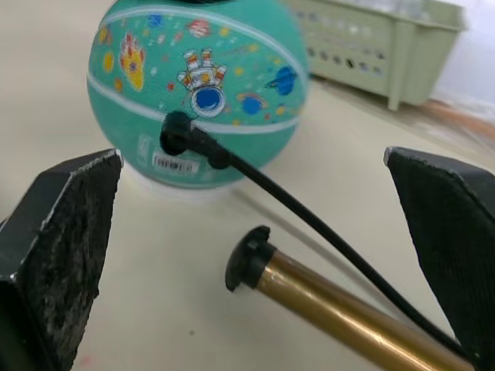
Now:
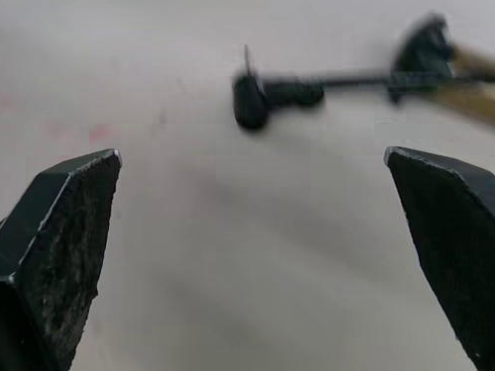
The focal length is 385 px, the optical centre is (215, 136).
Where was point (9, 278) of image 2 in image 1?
on the gripper
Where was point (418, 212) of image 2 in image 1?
on the gripper
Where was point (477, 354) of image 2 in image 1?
on the gripper
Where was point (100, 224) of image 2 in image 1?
on the gripper
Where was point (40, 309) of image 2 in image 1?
on the gripper
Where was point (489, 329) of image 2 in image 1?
on the gripper
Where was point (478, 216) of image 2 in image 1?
on the gripper
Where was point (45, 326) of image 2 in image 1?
on the gripper
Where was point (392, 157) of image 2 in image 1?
on the gripper
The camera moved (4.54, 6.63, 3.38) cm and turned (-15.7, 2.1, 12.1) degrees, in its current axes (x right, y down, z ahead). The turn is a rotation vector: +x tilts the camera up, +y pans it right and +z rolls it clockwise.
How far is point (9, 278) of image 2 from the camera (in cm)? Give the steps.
Match in image 1: it moves with the camera, so can't triangulate
Depth by eye ≈ 5.5 cm
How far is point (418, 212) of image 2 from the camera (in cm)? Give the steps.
Match in image 1: it moves with the camera, so can't triangulate
Depth by eye ≈ 8.8 cm
